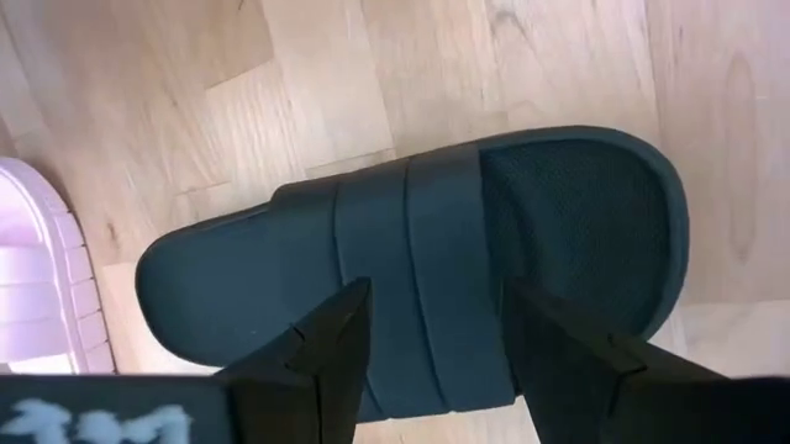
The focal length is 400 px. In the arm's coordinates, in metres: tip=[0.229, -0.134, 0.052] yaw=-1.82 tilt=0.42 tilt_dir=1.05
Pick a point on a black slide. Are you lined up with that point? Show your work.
Black slide: at (420, 271)
Spot straight below the gripper: (448, 277)
Offset right in the picture ≈ -0.008 m
Offset up in the picture ≈ 0.001 m
Picture right, in the arm's axes = (cos(yaw), sin(yaw)) = (cos(-1.82), sin(-1.82)) = (-0.247, -0.969)
Picture up, in the arm's axes = (-sin(yaw), cos(yaw)) = (0.969, -0.247)
Move = offset right × picture right + offset up × picture up = -0.008 × (-0.247, -0.969) + 0.001 × (0.969, -0.247) = (0.003, 0.008) m
New position = tip + move = (0.229, -0.134) + (0.003, 0.008) = (0.232, -0.126) m
Distance to move = √(0.003² + 0.008²) = 0.009 m
Lined up (within 0.02 m)? 0.009 < 0.02, so yes
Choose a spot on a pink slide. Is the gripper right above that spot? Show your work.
Pink slide: at (36, 284)
Spot straight below the gripper: (448, 277)
Offset right in the picture ≈ -0.267 m
Offset up in the picture ≈ -0.051 m
Picture right, in the arm's axes = (cos(yaw), sin(yaw)) = (cos(-1.82), sin(-1.82)) = (-0.247, -0.969)
Picture up, in the arm's axes = (-sin(yaw), cos(yaw)) = (0.969, -0.247)
Move = offset right × picture right + offset up × picture up = -0.267 × (-0.247, -0.969) + (-0.051) × (0.969, -0.247) = (0.017, 0.271) m
New position = tip + move = (0.229, -0.134) + (0.017, 0.271) = (0.246, 0.137) m
Distance to move = √(0.017² + 0.271²) = 0.272 m
Lined up (within 0.02 m)? 0.272 ≥ 0.02, so no
